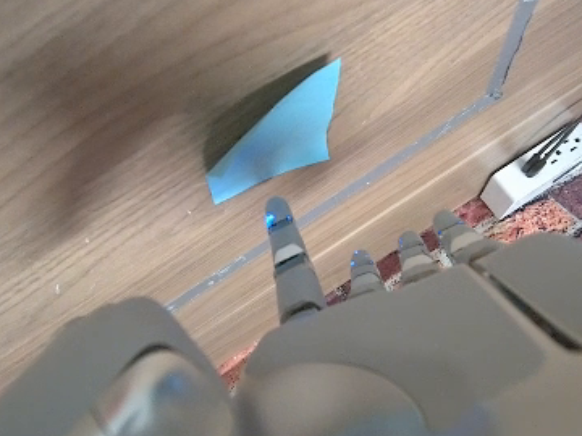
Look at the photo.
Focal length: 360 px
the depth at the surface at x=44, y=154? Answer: 5.7 in
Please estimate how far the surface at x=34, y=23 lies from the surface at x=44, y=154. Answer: 2.0 in
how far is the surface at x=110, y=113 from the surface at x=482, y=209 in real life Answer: 21.7 in
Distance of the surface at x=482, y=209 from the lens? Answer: 21.6 in
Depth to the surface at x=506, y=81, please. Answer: 11.6 in
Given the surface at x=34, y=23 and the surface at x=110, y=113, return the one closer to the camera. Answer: the surface at x=34, y=23
